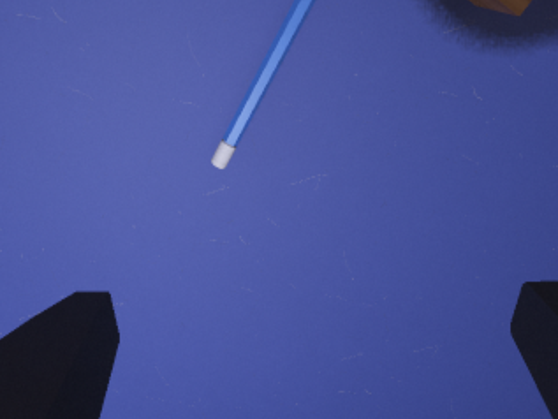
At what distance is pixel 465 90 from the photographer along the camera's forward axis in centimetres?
28.8

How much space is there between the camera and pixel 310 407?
15.07 inches

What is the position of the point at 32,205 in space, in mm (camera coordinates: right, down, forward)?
(-144, -2, 306)

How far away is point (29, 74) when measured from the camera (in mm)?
276

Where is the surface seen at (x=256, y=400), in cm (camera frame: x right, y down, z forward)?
(-1.7, 14.0, 37.8)

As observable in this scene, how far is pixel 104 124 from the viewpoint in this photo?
288 millimetres

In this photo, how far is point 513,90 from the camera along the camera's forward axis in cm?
28.9

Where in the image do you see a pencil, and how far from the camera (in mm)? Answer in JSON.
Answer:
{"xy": [287, 32], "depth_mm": 264}

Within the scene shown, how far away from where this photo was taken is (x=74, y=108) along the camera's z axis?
11.17 inches

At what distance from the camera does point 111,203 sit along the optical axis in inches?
12.11

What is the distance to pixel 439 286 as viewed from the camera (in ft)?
1.118
